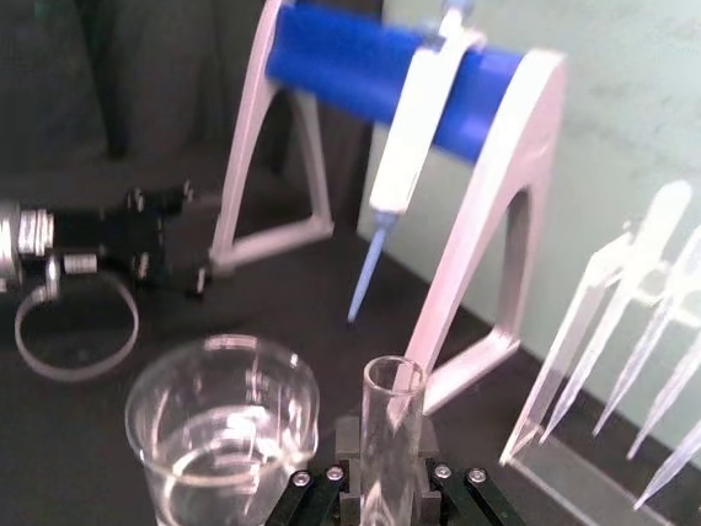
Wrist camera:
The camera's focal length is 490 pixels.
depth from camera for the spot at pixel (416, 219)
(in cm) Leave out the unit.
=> 100.3
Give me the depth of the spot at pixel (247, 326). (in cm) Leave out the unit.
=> 48.3
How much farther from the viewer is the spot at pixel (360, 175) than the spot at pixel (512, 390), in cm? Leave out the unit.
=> 63.0
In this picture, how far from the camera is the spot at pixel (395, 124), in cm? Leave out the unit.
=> 32.6
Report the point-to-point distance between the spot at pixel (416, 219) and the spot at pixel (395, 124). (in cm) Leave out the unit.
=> 68.5
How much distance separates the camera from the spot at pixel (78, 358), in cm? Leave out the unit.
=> 41.8
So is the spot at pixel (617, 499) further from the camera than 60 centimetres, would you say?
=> no
